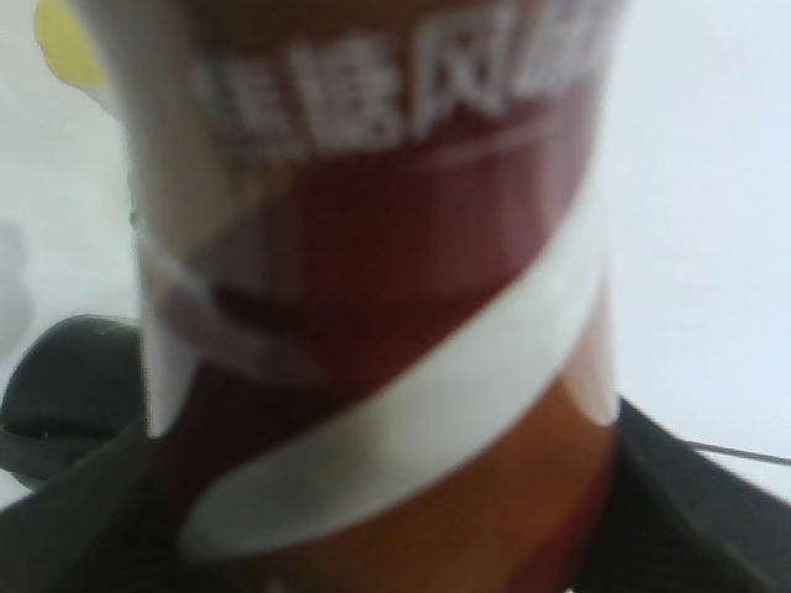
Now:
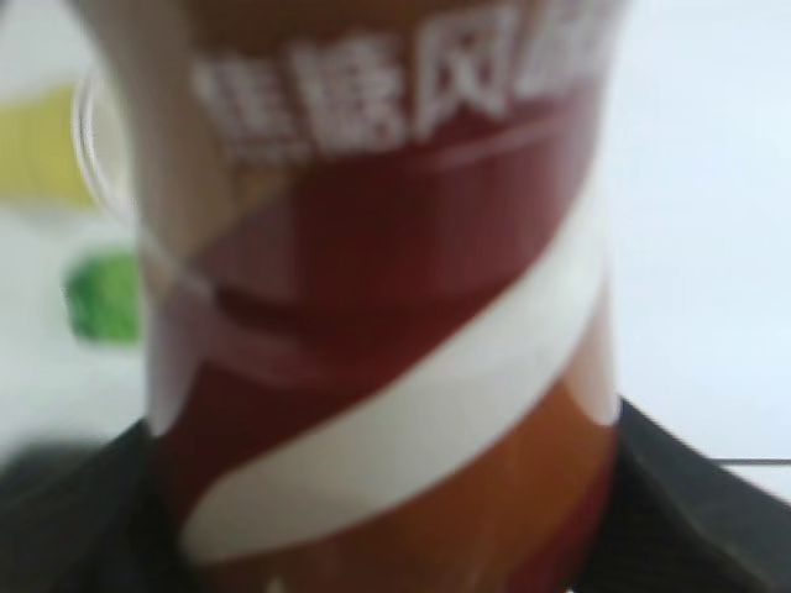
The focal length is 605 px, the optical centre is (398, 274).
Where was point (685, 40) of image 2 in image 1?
out of view
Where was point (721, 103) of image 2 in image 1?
out of view
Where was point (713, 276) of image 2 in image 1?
out of view
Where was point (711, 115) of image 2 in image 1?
out of view
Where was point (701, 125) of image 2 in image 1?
out of view
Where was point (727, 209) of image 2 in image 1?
out of view
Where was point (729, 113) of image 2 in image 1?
out of view
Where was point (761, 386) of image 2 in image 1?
out of view
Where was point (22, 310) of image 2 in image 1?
[94, 233]
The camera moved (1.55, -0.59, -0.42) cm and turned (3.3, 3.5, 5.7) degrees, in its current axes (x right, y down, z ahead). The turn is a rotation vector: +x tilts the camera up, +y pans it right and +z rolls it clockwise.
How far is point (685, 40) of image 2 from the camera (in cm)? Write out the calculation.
In image 1: out of view, so can't triangulate
Depth ≈ 37.1 cm
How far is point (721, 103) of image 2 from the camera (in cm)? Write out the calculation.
In image 1: out of view, so can't triangulate
Depth ≈ 37.1 cm
